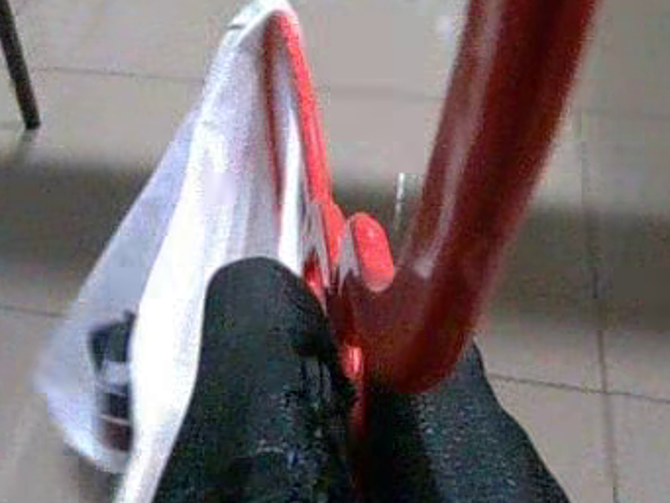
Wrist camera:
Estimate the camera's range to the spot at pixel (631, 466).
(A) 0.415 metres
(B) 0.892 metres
B
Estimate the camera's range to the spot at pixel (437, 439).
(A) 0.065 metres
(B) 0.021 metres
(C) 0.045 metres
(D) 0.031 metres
A
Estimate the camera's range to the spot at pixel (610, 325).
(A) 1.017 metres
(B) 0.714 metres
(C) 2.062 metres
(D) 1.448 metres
A
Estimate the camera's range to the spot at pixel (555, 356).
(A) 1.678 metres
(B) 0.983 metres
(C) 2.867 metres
B
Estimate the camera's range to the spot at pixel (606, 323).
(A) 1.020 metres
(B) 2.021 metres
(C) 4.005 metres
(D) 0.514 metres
A
